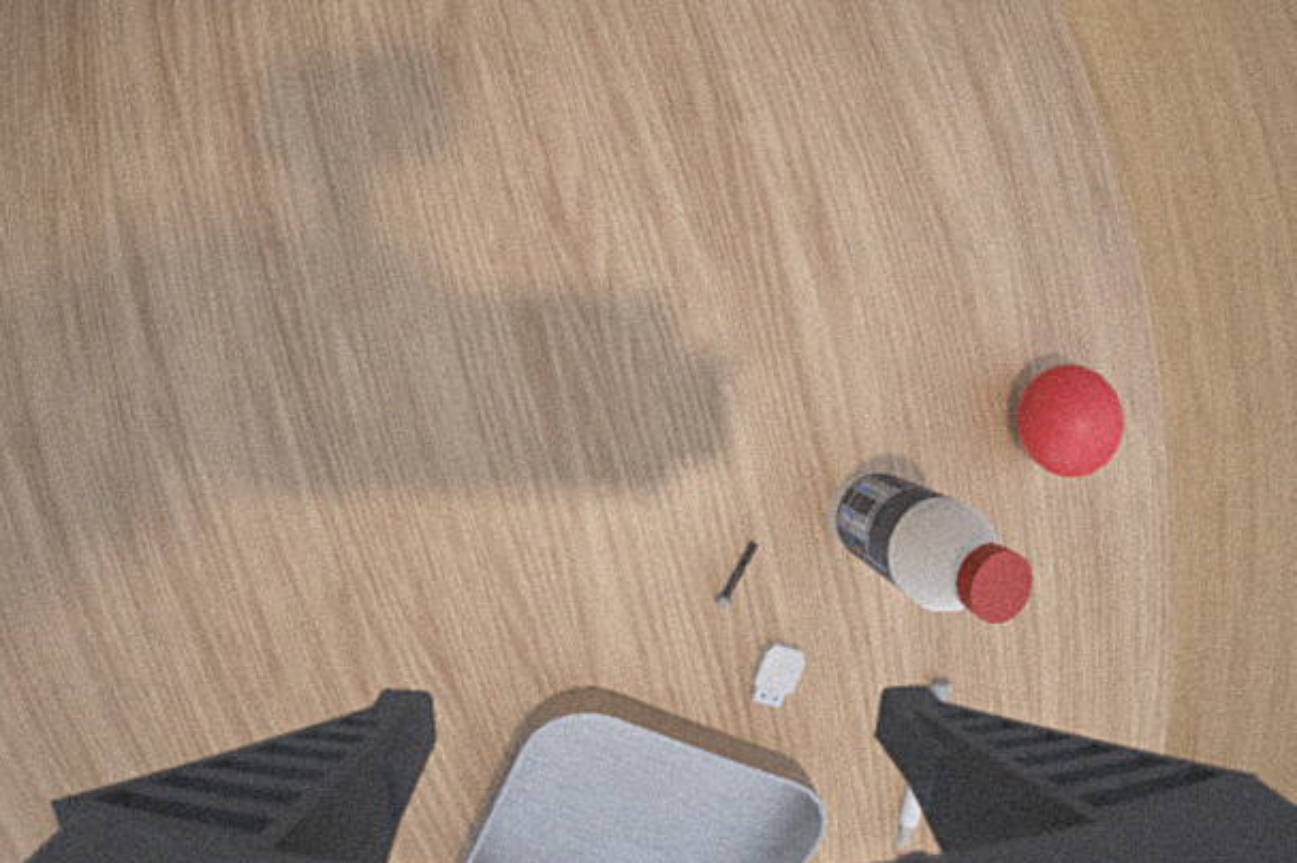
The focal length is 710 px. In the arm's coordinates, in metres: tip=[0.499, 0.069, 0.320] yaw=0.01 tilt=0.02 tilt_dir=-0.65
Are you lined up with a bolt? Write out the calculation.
Bolt: pixel (736, 577)
Spot straight below the gripper: (616, 484)
Error right in the picture ≈ 0.066 m
Error up in the picture ≈ -0.052 m
Picture right, in the arm's axes = (cos(yaw), sin(yaw)) = (cos(0.01), sin(0.01)) = (1.000, 0.010)
Picture up, in the arm's axes = (-sin(yaw), cos(yaw)) = (-0.010, 1.000)
Move = error right * picture right + error up * picture up = 0.066 * (1.000, 0.010) + (-0.052) * (-0.010, 1.000) = (0.067, -0.051) m
Goal = tip + move = (0.499, 0.069) + (0.067, -0.051) = (0.566, 0.018) m
Length of the move = sqrt(0.067^2 + (-0.051)^2) = 0.084 m
Lined up (within 0.02 m)? 0.084 >= 0.02, so no
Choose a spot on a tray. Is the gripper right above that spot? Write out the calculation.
Tray: pixel (642, 797)
Spot straight below the gripper: (616, 484)
Error right in the picture ≈ 0.017 m
Error up in the picture ≈ -0.200 m
Picture right, in the arm's axes = (cos(yaw), sin(yaw)) = (cos(0.01), sin(0.01)) = (1.000, 0.010)
Picture up, in the arm's axes = (-sin(yaw), cos(yaw)) = (-0.010, 1.000)
Move = error right * picture right + error up * picture up = 0.017 * (1.000, 0.010) + (-0.200) * (-0.010, 1.000) = (0.019, -0.200) m
Goal = tip + move = (0.499, 0.069) + (0.019, -0.200) = (0.518, -0.131) m
Length of the move = sqrt(0.019^2 + (-0.200)^2) = 0.201 m
Lined up (within 0.02 m)? 0.201 >= 0.02, so no
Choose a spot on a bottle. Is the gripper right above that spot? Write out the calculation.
Bottle: pixel (930, 545)
Spot straight below the gripper: (616, 484)
Error right in the picture ≈ 0.128 m
Error up in the picture ≈ -0.006 m
Picture right, in the arm's axes = (cos(yaw), sin(yaw)) = (cos(0.01), sin(0.01)) = (1.000, 0.010)
Picture up, in the arm's axes = (-sin(yaw), cos(yaw)) = (-0.010, 1.000)
Move = error right * picture right + error up * picture up = 0.128 * (1.000, 0.010) + (-0.006) * (-0.010, 1.000) = (0.128, -0.005) m
Goal = tip + move = (0.499, 0.069) + (0.128, -0.005) = (0.627, 0.064) m
Length of the move = sqrt(0.128^2 + (-0.005)^2) = 0.128 m
Lined up (within 0.02 m)? 0.128 >= 0.02, so no
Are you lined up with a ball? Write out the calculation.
Ball: pixel (1071, 421)
Spot straight below the gripper: (616, 484)
Error right in the picture ≈ 0.243 m
Error up in the picture ≈ 0.046 m
Picture right, in the arm's axes = (cos(yaw), sin(yaw)) = (cos(0.01), sin(0.01)) = (1.000, 0.010)
Picture up, in the arm's axes = (-sin(yaw), cos(yaw)) = (-0.010, 1.000)
Move = error right * picture right + error up * picture up = 0.243 * (1.000, 0.010) + 0.046 * (-0.010, 1.000) = (0.243, 0.048) m
Goal = tip + move = (0.499, 0.069) + (0.243, 0.048) = (0.742, 0.117) m
Length of the move = sqrt(0.243^2 + 0.048^2) = 0.248 m
Lined up (within 0.02 m)? 0.248 >= 0.02, so no
